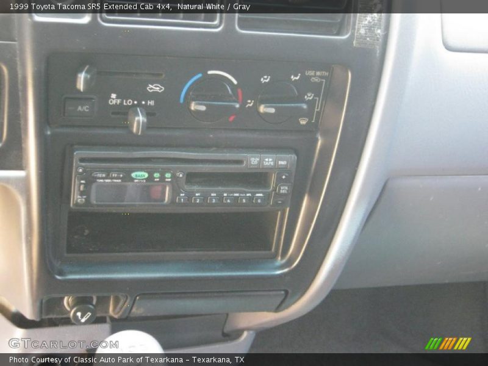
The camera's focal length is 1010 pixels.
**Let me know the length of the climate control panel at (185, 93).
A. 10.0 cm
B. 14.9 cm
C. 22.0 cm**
C

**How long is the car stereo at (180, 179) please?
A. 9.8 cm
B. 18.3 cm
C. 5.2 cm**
B

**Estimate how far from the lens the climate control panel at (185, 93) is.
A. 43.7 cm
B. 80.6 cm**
B

